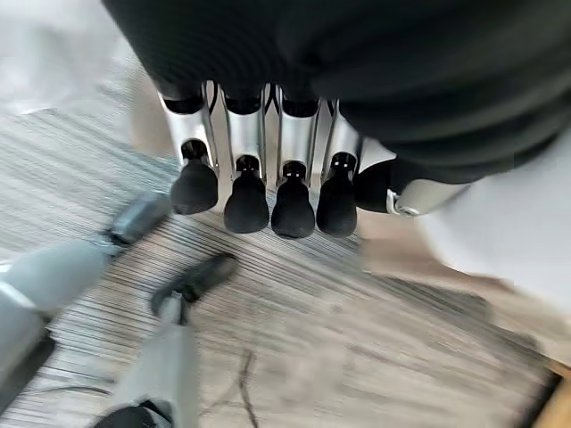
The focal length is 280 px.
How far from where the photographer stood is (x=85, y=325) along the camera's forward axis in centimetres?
69.8

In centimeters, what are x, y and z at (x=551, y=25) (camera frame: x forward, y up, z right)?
(4.4, 3.3, 4.2)

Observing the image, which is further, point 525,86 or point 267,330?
point 267,330

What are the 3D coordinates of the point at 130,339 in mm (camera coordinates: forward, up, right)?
(739, -287, -422)

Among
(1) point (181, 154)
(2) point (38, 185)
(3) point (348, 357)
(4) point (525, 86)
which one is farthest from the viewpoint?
(3) point (348, 357)

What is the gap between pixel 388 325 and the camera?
830 millimetres

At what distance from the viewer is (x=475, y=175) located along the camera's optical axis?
0.265 ft

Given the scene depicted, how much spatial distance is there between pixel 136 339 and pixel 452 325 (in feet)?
3.020

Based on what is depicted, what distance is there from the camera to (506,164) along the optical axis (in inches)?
2.87

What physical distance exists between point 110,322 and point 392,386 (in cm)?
82.3

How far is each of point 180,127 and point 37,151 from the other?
70.0 centimetres

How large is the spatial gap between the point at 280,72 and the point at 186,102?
0.045 metres

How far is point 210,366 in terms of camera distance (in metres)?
0.723

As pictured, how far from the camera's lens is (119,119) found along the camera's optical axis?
0.620 metres

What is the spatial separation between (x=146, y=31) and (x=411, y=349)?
98.5 centimetres

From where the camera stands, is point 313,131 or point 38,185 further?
point 38,185

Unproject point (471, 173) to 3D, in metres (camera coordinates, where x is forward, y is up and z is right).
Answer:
(0.080, 0.016, 0.051)

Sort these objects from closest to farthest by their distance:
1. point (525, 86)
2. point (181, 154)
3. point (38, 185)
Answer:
point (525, 86) → point (181, 154) → point (38, 185)

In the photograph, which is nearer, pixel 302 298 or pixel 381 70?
pixel 381 70

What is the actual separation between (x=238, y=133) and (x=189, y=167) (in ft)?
0.076

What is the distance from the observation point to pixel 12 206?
589 millimetres

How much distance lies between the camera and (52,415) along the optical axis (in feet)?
2.354

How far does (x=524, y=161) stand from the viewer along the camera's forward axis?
76mm
